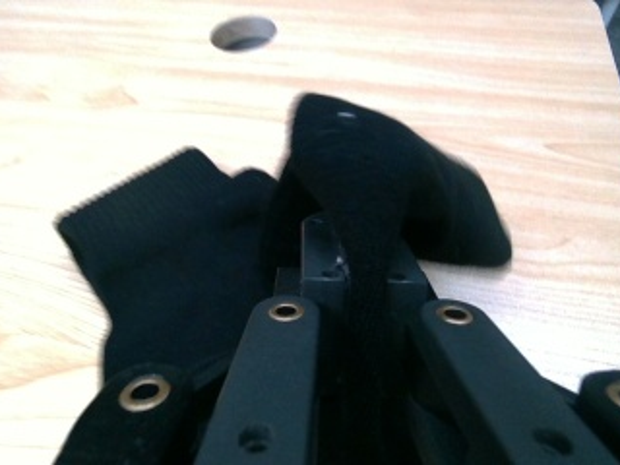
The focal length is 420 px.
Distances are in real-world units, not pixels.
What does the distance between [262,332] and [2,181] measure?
245mm

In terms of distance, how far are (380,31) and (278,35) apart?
75 mm

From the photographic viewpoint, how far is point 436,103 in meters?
0.251

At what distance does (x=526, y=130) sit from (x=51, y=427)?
264mm

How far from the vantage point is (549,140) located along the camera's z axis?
226 millimetres

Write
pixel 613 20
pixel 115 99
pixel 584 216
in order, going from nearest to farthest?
pixel 584 216, pixel 115 99, pixel 613 20

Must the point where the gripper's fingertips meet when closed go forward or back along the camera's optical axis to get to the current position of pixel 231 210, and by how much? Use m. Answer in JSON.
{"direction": "forward", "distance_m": 0.081}

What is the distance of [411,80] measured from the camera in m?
0.266

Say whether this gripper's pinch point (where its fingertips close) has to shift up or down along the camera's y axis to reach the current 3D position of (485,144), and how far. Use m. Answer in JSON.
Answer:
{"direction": "up", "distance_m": 0.054}

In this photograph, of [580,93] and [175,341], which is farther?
[580,93]

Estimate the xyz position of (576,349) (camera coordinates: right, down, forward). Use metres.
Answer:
(0.101, 0.045, 0.159)

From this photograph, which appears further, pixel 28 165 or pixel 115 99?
pixel 115 99

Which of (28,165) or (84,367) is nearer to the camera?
(84,367)

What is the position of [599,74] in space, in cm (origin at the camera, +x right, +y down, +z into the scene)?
(17.8, -9.7, 25.6)

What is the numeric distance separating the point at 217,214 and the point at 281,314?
12.4 centimetres

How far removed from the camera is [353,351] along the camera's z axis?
0.082 metres

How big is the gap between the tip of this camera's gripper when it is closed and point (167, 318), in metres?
0.091

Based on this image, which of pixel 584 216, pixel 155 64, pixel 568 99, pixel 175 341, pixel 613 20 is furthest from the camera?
pixel 613 20

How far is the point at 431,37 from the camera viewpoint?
29.3cm

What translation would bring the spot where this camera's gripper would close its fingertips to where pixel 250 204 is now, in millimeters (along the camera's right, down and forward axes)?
(-37, -20, 84)

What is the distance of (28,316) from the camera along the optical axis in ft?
0.613

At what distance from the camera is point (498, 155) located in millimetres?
222

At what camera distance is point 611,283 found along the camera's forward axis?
0.571ft

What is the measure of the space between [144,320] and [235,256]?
0.045 m

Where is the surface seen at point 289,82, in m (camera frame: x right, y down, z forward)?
(-0.013, -0.098, 0.274)

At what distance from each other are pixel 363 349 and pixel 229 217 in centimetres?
12.4

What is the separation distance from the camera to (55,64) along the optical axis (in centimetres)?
31.1
